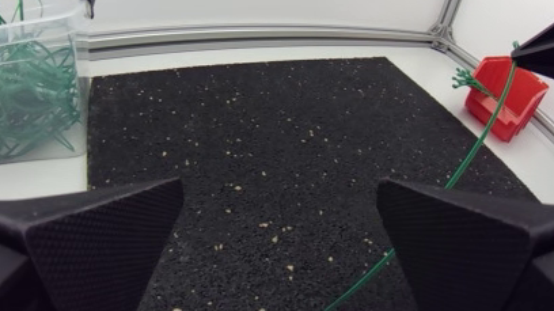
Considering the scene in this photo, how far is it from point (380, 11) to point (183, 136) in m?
0.642

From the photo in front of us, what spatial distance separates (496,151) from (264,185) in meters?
0.459

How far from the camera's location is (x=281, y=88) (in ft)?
1.549

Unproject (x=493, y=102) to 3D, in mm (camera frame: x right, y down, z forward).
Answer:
(432, -89, 498)

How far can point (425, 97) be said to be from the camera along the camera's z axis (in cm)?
55.4

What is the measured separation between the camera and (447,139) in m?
0.459

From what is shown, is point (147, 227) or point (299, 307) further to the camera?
point (299, 307)

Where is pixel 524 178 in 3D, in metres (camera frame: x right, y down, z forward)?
(0.456, 0.064, 0.436)

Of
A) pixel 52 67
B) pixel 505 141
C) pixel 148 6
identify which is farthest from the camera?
pixel 505 141

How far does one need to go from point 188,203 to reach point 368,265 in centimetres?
18.4

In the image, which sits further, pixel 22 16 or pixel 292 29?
pixel 292 29

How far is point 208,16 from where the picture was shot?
54.8 centimetres

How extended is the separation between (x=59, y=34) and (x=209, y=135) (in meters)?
0.212

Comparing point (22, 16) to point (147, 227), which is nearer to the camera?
point (147, 227)

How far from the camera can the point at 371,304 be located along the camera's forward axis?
247 mm

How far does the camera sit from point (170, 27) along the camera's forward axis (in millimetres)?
512

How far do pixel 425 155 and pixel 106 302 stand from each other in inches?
17.24

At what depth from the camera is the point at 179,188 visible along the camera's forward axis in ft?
0.372

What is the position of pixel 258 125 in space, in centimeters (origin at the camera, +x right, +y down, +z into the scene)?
(-2.4, -3.9, 39.8)

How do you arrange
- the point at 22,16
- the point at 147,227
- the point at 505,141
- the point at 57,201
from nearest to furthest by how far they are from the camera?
1. the point at 57,201
2. the point at 147,227
3. the point at 22,16
4. the point at 505,141

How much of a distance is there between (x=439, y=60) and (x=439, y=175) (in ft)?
1.797

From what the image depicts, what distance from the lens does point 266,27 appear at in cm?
58.8

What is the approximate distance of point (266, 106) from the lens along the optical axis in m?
0.430
